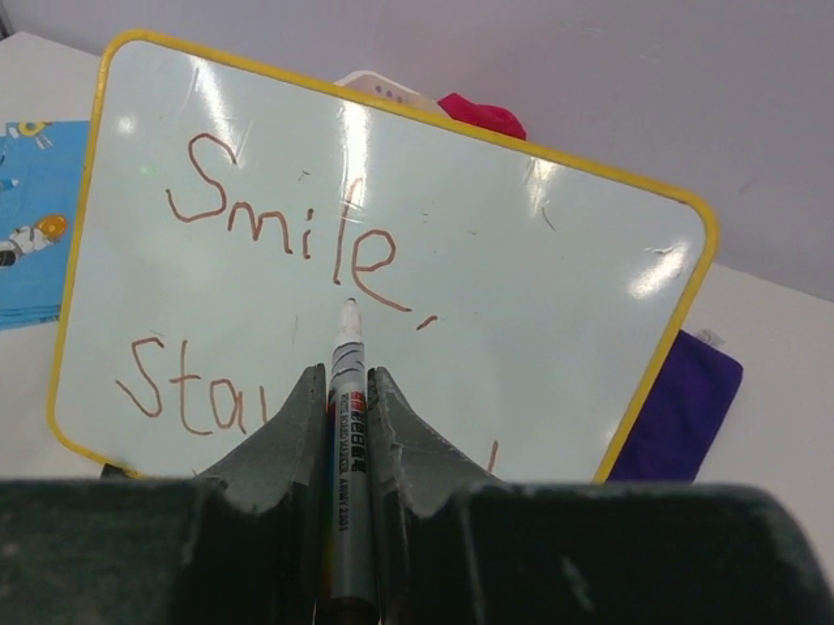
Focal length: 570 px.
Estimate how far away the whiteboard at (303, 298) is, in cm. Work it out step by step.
Real size ≈ 34.3 cm
Edge pixels: (77, 232), (643, 399)
Apparent size = √((643 - 77)² + (399 - 232)²) = 590 px
Depth = focal length · real size / apparent size = 570 · 34.3 / 590 = 33.1 cm
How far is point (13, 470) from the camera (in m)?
0.407
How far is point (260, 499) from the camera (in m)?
0.067
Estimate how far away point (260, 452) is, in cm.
8.8
